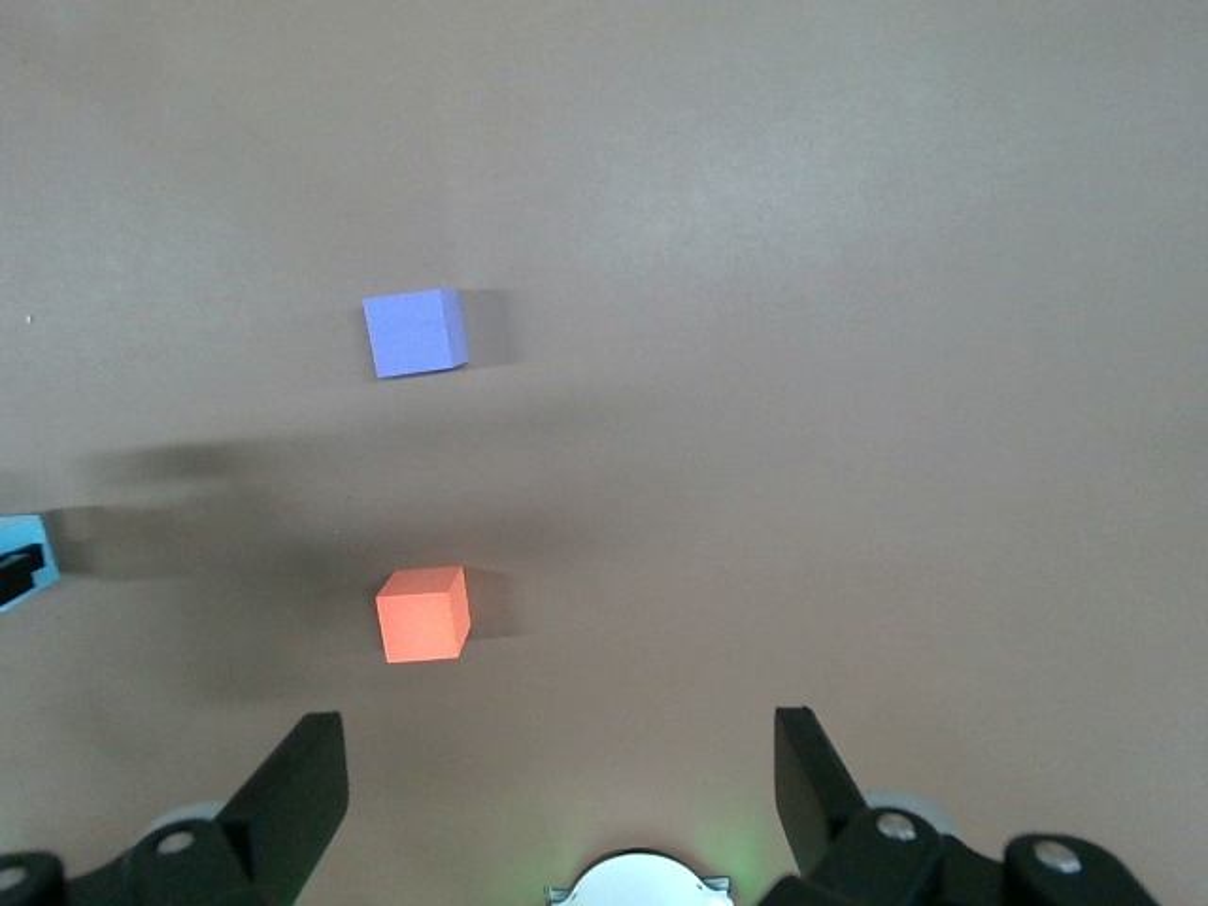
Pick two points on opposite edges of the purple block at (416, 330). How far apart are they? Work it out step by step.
Physical size: about 6.1 cm
Edge pixels: (411, 293), (422, 373)
Size in pixels = sqrt((422 - 411)^2 + (373 - 293)^2) = 81 px
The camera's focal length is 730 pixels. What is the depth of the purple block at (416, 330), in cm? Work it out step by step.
Depth = focal length * physical size / size in pixels = 730 * 6.1 / 81 = 55.0 cm
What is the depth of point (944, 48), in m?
0.555
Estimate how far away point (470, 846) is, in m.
0.730
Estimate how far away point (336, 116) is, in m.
0.577
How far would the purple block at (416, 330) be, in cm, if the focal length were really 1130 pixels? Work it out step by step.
Depth = focal length * physical size / size in pixels = 1130 * 6.1 / 81 = 85.1 cm
